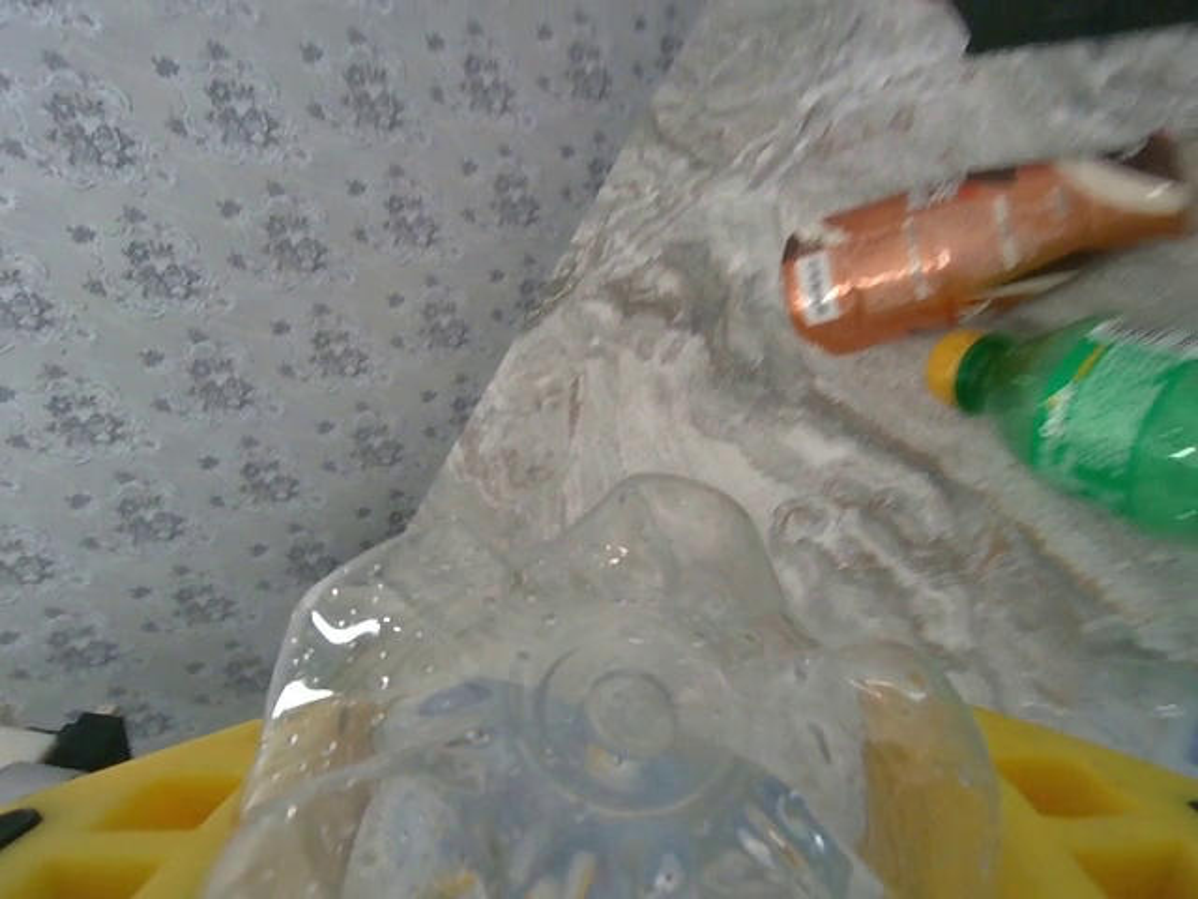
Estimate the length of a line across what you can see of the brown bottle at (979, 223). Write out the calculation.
Actual span ≈ 4.7 cm
Edges: (967, 176), (1000, 299)
Span in pixels = √((1000 − 967)² + (299 − 176)²) = 127 px
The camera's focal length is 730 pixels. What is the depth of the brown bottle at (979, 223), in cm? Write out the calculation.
Distance = focal length × actual span ÷ span in pixels = 730 × 4.7 ÷ 127 = 27.0 cm
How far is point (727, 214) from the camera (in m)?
0.440
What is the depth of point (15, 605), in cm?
51.1
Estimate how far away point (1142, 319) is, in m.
0.259
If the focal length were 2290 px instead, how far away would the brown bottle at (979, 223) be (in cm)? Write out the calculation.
Distance = focal length × actual span ÷ span in pixels = 2290 × 4.7 ÷ 127 = 84.7 cm
